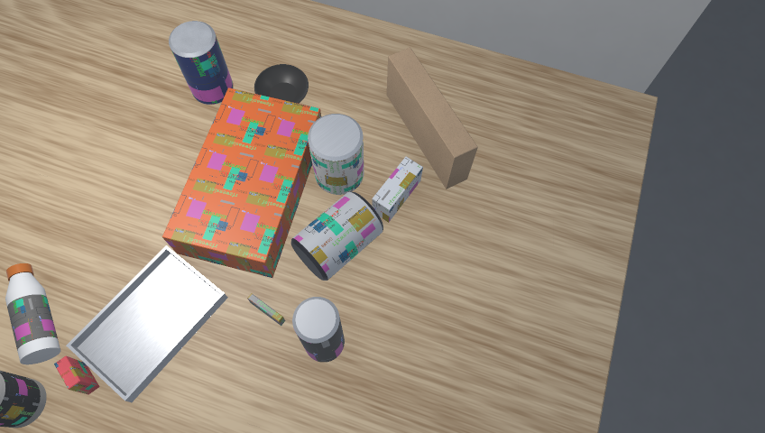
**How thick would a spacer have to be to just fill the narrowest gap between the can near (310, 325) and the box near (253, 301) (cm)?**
3.5

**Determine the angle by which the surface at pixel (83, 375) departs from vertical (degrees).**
0

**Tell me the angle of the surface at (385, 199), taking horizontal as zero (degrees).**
1

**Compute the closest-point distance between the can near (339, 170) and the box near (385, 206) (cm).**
3.9

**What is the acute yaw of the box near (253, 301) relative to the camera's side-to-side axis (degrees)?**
35

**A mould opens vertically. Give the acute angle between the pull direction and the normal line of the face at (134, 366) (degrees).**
0

